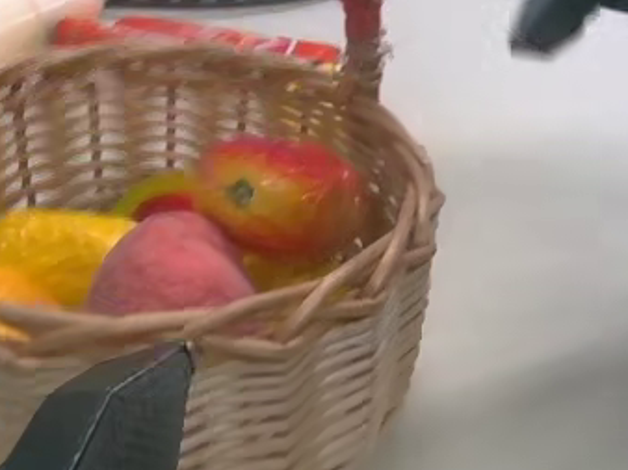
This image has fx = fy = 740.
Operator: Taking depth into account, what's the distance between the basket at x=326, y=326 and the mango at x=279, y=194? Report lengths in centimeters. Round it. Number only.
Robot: 6
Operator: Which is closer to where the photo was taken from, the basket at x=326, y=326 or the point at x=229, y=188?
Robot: basket at x=326, y=326
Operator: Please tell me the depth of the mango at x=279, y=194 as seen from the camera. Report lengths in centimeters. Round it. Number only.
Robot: 24
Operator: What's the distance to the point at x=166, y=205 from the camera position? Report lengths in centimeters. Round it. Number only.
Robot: 32
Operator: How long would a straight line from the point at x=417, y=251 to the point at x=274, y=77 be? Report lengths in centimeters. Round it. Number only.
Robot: 12
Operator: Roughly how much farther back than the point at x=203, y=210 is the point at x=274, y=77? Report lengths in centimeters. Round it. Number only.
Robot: 8
